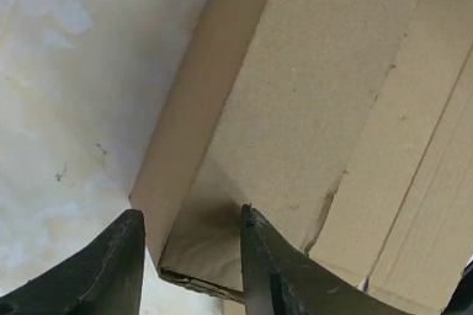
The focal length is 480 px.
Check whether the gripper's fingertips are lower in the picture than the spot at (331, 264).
No.
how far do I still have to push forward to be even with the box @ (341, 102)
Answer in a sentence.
Ignoring sideways offset, the box @ (341, 102) is ahead of the fingertips along the approach axis by 0.029 m.
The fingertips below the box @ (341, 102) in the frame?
Yes.
